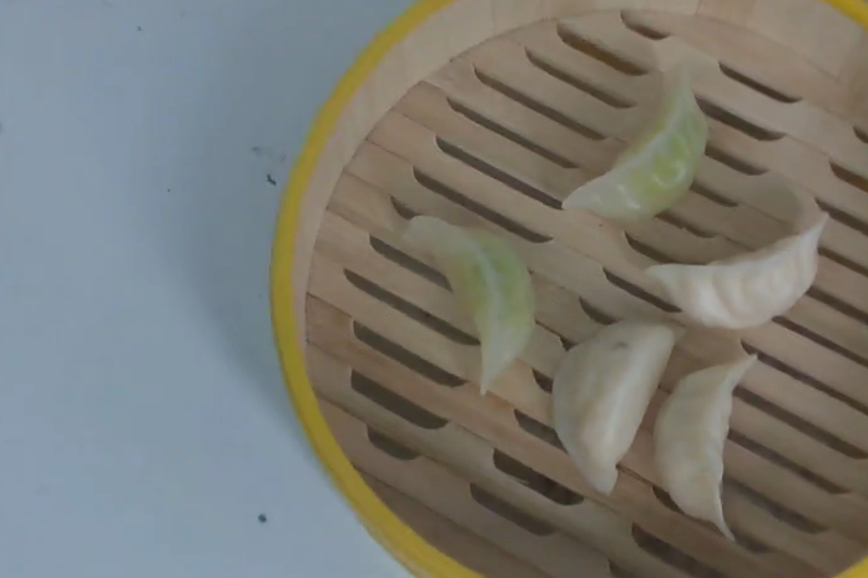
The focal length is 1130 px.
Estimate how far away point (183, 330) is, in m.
0.397
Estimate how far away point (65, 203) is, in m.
0.408
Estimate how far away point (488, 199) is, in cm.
37.2
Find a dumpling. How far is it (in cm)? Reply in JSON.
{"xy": [609, 373], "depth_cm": 33.5}
